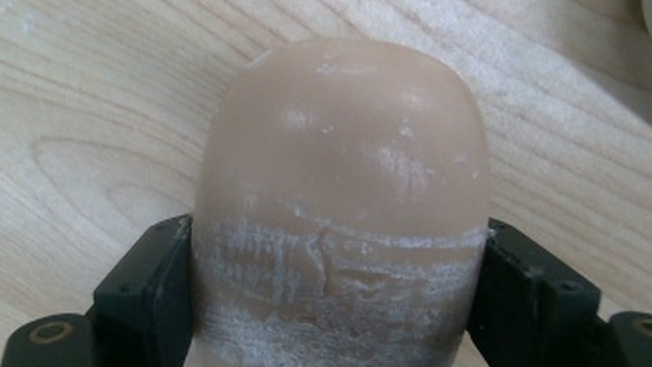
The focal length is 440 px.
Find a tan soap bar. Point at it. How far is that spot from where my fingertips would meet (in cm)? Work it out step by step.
Where the fingertips would meet: at (336, 256), depth ≈ 11.2 cm
Tan soap bar: at (339, 240), depth ≈ 7.2 cm
Ahead = object depth - fingertip depth = 7.2 - 11.2 = -4.0 cm
Right of the fingertips ≈ -0.3 cm
Down from the fingertips ≈ -0.5 cm
Distance = sqrt(ahead^2 + right^2 + down^2) = sqrt((-4.0)^2 + (-0.3)^2 + (-0.5)^2) = 4.0 cm
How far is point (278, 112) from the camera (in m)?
0.070
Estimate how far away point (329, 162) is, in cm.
6.9
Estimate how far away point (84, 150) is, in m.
0.109
